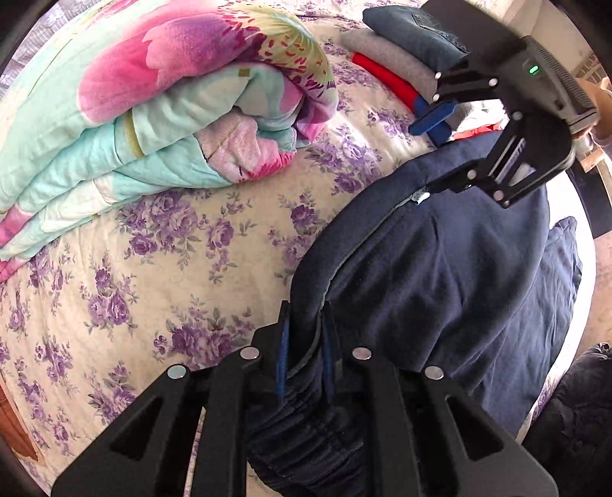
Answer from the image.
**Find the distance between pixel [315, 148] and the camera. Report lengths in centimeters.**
Around 20 cm.

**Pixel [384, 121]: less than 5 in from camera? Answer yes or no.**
No.

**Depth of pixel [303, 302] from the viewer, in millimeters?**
Around 129 mm.

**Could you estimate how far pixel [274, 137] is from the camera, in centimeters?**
Around 15 cm.

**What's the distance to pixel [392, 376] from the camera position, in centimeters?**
Around 6 cm.

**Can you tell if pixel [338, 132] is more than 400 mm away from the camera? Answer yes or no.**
No.

